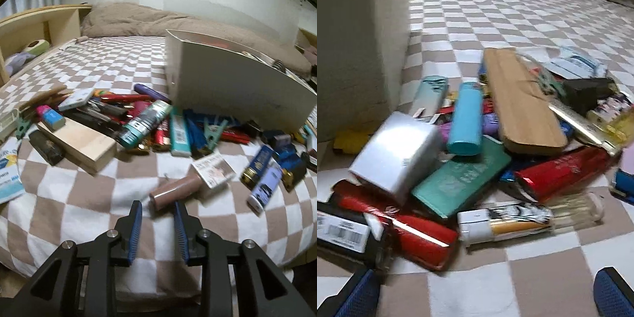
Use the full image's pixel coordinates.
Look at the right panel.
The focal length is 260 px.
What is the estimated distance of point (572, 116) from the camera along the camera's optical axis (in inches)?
7.50

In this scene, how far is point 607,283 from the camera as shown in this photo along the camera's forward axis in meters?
0.085

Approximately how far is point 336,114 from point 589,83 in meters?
0.212

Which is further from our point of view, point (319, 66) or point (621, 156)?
point (621, 156)

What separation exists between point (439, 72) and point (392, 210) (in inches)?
6.73

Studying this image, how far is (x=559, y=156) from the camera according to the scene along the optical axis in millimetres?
149

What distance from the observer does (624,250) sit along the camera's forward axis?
0.113 meters

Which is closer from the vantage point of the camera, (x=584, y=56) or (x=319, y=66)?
(x=319, y=66)

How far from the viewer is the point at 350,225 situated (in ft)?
0.352

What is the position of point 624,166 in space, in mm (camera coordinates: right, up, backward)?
(103, -2, -156)

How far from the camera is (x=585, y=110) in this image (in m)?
0.203

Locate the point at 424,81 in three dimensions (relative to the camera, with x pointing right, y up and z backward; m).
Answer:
(-0.045, 0.070, -0.220)

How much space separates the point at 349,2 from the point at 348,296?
15.1 cm

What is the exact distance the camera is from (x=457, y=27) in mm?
376

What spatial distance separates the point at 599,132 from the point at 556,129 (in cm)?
4.4

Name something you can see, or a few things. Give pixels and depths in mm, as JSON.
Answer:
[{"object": "red lighter", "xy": [407, 224], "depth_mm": 117}, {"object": "black lighter", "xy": [333, 230], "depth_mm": 107}]

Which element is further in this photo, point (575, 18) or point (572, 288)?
point (575, 18)

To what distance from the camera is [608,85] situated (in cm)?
23.1
